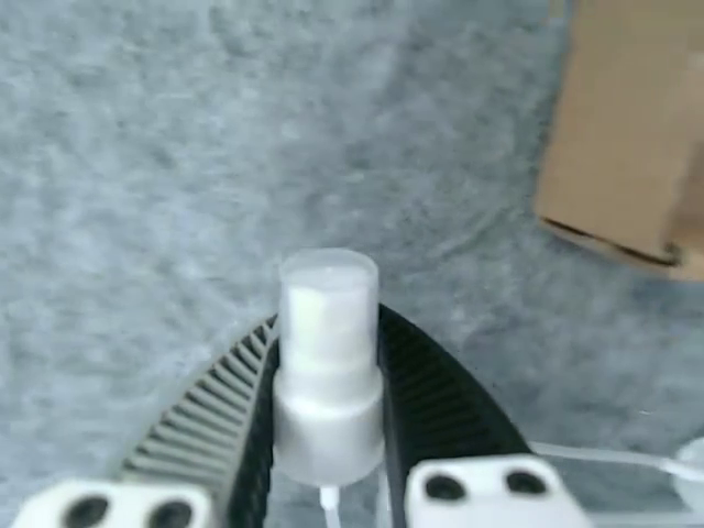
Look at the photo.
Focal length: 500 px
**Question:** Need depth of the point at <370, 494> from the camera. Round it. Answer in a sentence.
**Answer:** The range from the camera to the point at <370, 494> is 6 inches.

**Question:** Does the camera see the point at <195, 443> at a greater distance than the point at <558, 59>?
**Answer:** no

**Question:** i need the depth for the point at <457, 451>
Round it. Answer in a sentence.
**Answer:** The camera depth at the point at <457, 451> is 3 inches.

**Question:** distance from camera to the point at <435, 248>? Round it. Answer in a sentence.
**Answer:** Relative to the camera, the point at <435, 248> sits at a depth of 5 inches.

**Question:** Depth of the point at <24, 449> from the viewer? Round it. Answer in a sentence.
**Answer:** Looking through the camera, the point at <24, 449> is about 6 inches away.

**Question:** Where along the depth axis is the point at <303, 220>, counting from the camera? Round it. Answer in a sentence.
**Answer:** The point at <303, 220> appears at a camera distance of 5 inches.

